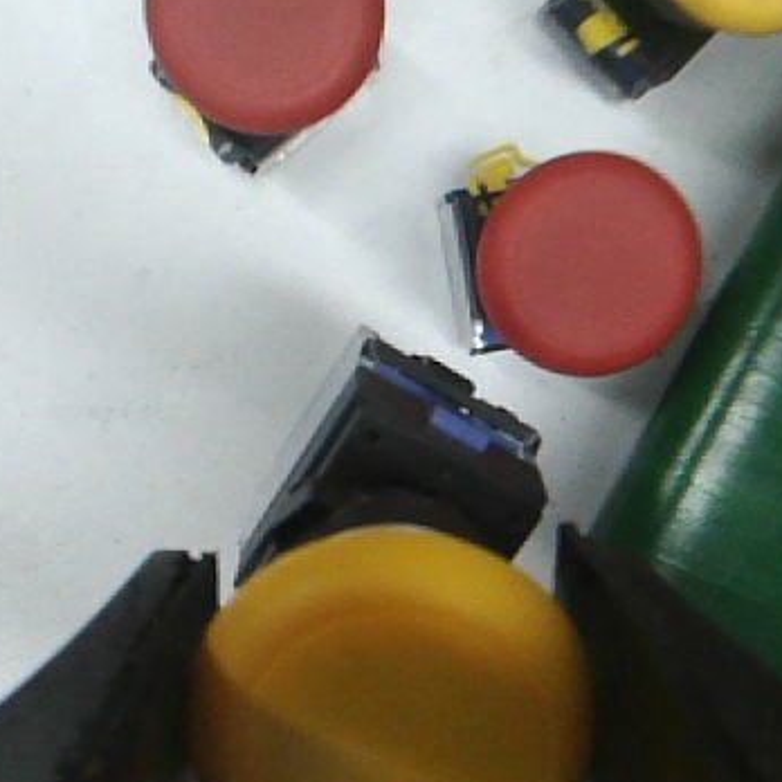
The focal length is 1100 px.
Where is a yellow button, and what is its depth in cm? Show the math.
Location: (392, 684)
Edges: (192, 714), (589, 714)
Apparent size = 589 - 192 = 397 px
Real size ≈ 3.9 cm
Distance = focal length × real size / apparent size = 1100 × 3.9 / 397 = 10.8 cm
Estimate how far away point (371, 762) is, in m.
0.10
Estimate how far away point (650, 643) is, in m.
0.10
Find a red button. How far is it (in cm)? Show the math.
Location: (592, 239)
Edges: (589, 153), (589, 374)
Apparent size = 374 - 153 = 221 px
Real size ≈ 3.7 cm
Distance = focal length × real size / apparent size = 1100 × 3.7 / 221 = 18.4 cm
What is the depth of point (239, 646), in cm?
10.5
